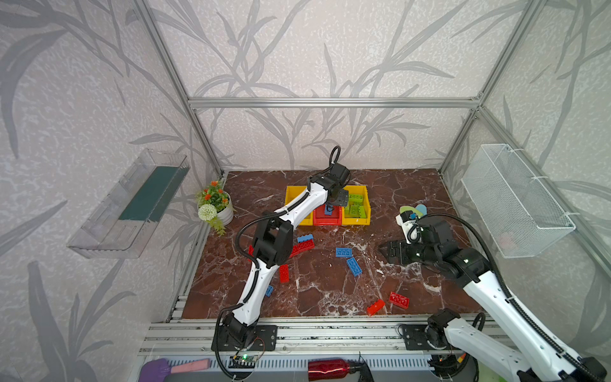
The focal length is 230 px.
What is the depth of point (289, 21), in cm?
76.6
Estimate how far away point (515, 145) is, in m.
0.80
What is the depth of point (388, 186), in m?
1.17
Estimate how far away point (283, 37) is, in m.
0.80
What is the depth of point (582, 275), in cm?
61.1
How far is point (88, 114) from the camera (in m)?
0.57
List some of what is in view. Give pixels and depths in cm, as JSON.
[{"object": "green lego long", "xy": [356, 211], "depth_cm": 103.3}, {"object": "blue lego", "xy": [345, 252], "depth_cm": 92.5}, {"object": "red lego", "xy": [403, 301], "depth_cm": 81.0}, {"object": "white flower pot", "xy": [226, 214], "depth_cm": 95.3}, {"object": "red lego studs up", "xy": [284, 278], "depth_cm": 85.6}, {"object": "purple pink brush", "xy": [156, 370], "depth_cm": 69.5}]
